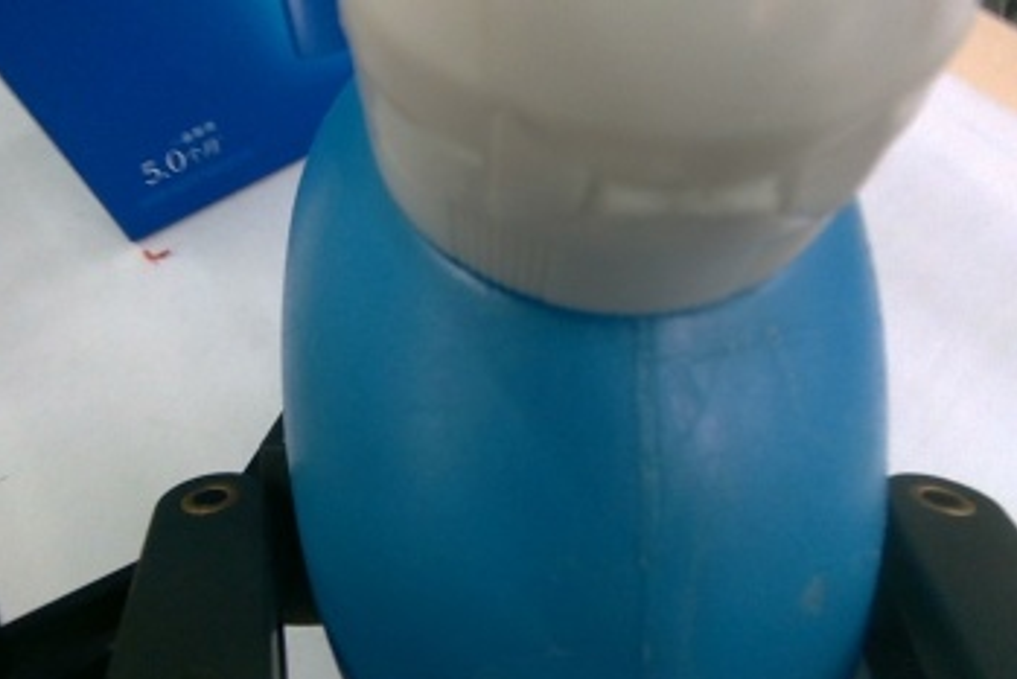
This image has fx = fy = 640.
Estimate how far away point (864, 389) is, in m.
0.068
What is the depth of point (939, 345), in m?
0.235
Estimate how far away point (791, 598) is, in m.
0.061
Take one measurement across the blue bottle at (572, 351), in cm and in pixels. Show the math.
Real span ≈ 6.8 cm
Edges: (284, 351), (881, 351)
Apparent span = 881 − 284 = 597 px
